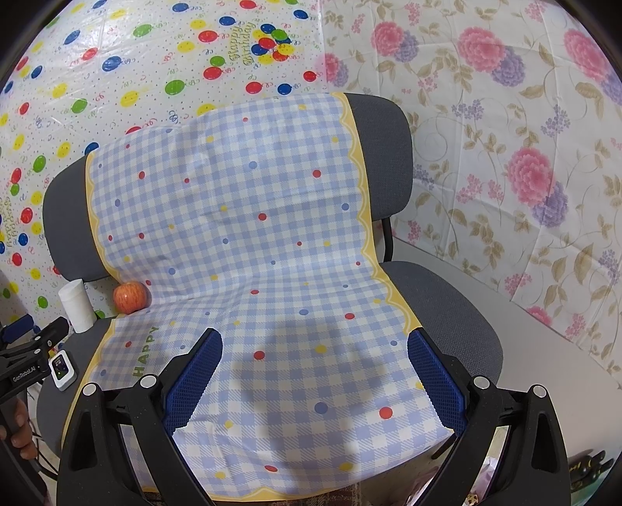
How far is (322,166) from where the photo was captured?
0.426 metres

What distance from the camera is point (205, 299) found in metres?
0.436

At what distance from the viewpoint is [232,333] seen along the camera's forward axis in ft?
1.100

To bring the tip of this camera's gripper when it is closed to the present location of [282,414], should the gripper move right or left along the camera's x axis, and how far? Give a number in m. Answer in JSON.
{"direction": "left", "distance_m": 0.036}

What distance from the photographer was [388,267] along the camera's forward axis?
1.555ft

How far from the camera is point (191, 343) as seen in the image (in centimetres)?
31.8

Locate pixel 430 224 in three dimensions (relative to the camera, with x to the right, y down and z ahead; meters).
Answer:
(0.299, -0.104, 0.557)

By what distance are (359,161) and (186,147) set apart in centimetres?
33.2

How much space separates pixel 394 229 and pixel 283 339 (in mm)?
490

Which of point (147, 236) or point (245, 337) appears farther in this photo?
point (147, 236)

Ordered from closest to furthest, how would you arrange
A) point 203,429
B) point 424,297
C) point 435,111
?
point 203,429
point 424,297
point 435,111

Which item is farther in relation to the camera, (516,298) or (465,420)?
(516,298)

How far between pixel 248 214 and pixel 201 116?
22.2 centimetres

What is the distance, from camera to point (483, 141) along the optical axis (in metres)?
0.349

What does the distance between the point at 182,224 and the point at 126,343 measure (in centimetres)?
25.3

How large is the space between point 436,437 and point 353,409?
0.111 meters

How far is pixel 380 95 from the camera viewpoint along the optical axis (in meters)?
0.506

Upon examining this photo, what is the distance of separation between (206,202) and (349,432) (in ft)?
1.414

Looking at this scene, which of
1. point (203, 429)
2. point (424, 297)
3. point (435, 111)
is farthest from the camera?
point (435, 111)

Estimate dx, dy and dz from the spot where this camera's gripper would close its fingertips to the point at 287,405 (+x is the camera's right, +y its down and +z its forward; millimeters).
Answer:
(-32, 124, 110)

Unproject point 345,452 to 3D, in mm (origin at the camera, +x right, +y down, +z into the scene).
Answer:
(34, 198, 194)

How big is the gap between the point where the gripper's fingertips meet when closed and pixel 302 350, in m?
0.201

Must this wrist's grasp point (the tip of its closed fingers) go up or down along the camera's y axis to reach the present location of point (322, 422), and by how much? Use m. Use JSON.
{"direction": "down", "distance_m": 0.136}

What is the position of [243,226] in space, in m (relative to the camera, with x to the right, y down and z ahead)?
(-0.135, -0.073, 0.442)

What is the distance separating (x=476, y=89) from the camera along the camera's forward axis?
301 millimetres

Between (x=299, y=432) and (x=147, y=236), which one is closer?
(x=299, y=432)

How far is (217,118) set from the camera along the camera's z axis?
36.8 cm
